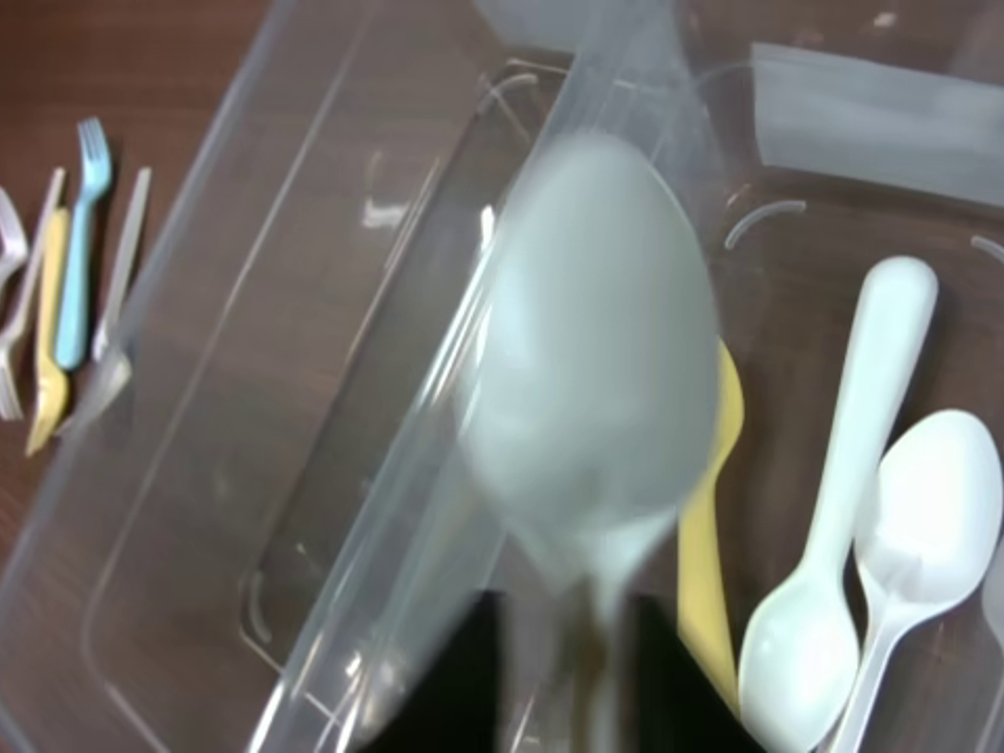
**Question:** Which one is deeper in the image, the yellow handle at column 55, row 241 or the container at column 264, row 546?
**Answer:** The yellow handle

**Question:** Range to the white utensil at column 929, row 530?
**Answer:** 19.3 cm

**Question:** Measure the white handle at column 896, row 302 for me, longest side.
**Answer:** 10.3 cm

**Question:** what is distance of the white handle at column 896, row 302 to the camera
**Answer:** 21.4 cm

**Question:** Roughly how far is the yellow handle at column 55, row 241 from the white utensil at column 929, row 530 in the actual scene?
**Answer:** 49.2 cm

